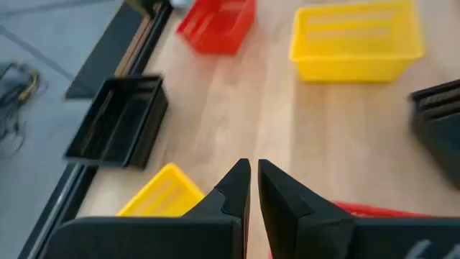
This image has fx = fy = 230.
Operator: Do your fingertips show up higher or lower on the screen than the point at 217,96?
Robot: Lower
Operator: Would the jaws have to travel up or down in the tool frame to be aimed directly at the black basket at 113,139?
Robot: Down
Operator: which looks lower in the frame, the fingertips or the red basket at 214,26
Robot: The fingertips
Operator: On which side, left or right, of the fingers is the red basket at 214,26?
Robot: Left
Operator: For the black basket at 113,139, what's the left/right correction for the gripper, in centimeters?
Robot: 20.8 centimeters left
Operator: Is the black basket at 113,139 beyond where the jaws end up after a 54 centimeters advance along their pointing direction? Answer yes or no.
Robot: No
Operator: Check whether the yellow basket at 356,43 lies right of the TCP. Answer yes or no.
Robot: Yes
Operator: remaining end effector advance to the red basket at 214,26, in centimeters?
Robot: Approx. 43.4 centimeters
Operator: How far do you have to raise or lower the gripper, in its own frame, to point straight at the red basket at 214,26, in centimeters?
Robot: 9.7 centimeters up
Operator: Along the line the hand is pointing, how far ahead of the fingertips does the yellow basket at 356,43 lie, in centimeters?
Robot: Approx. 29.4 centimeters
